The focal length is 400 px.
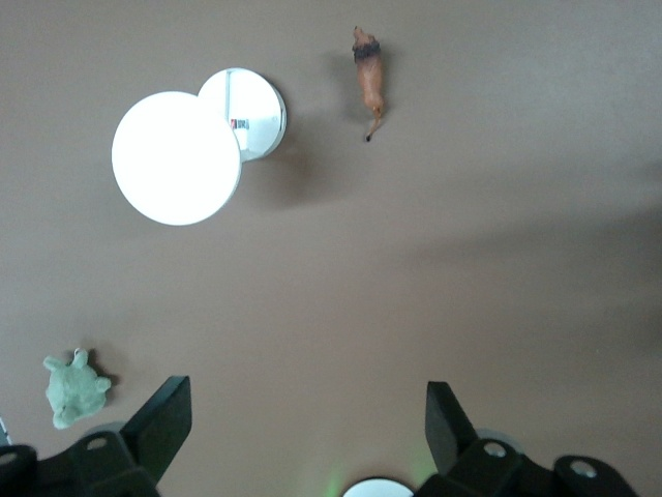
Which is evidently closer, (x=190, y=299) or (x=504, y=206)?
(x=504, y=206)

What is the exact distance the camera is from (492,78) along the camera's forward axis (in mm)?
524

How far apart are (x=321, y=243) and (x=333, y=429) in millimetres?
317

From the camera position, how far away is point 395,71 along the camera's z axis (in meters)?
0.532

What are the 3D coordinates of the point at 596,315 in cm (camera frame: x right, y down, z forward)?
(38.8, 9.2, 58.8)

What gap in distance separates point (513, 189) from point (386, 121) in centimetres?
20.1

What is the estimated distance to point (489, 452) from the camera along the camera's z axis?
103 mm

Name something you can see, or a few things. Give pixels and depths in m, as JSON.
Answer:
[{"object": "lion statue", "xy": [369, 84], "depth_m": 0.487}]

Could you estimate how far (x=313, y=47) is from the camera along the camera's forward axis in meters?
0.532

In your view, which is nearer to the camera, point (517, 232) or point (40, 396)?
point (517, 232)

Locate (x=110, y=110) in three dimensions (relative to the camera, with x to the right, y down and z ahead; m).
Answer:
(-0.322, -0.205, 0.572)

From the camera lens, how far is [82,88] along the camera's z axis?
1.862ft

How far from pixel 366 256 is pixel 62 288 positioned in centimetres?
49.5

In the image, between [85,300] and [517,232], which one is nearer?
[517,232]

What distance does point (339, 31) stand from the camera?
52.5cm

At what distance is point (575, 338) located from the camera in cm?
59.9

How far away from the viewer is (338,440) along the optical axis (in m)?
0.673

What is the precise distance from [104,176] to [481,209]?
555 millimetres
